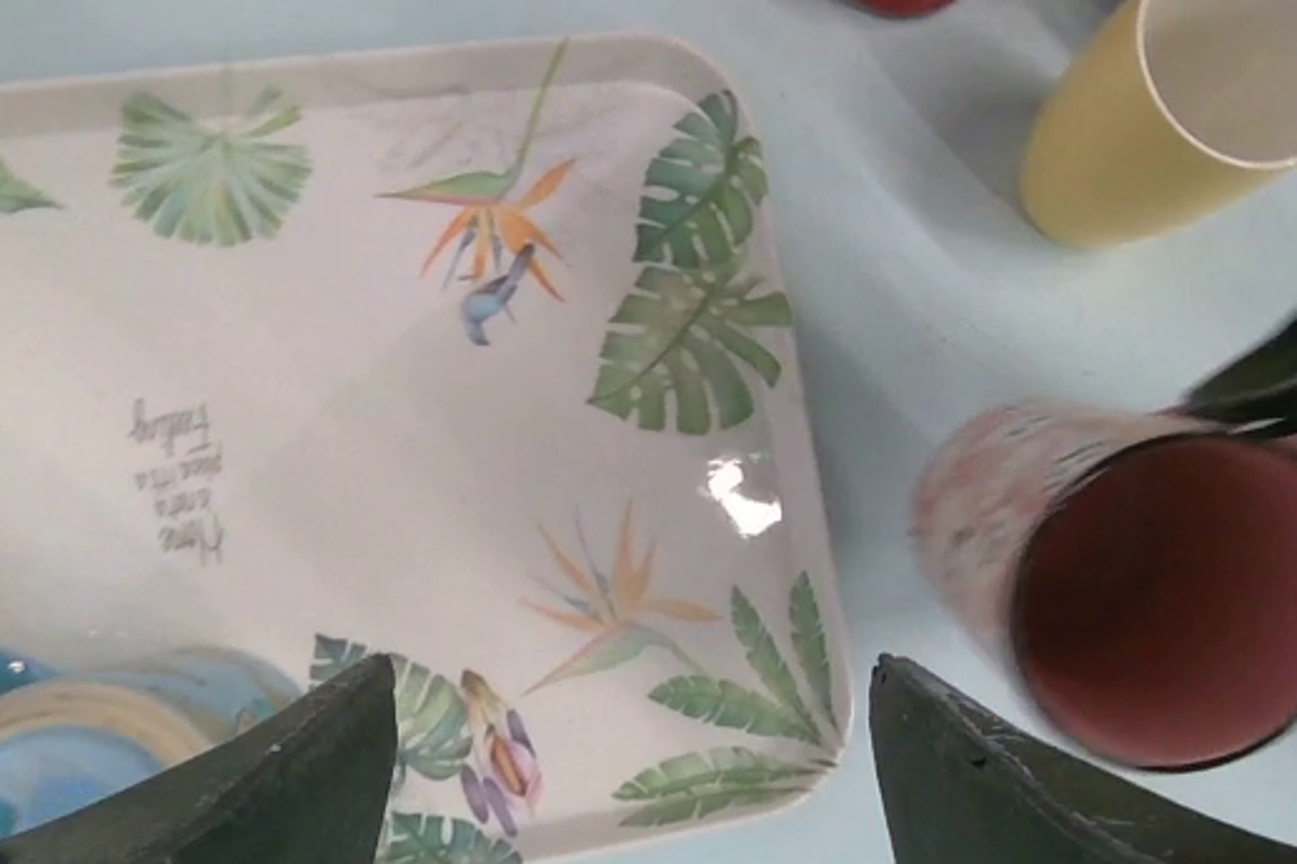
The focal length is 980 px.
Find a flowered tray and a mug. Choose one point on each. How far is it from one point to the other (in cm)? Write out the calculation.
Flowered tray: pixel (311, 366), depth: about 36.3 cm
Mug: pixel (1233, 66), depth: about 35.7 cm
Gap in the image plane: about 35.8 cm
Depth gap = 36.3 - 35.7 = 0.6 cm
Total distance = sqrt(gap in the image plane^2 + depth gap^2) = sqrt(35.8^2 + 0.6^2) = 35.8 cm
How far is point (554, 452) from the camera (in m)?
0.38
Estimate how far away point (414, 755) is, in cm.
36.2
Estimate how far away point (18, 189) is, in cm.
35.4
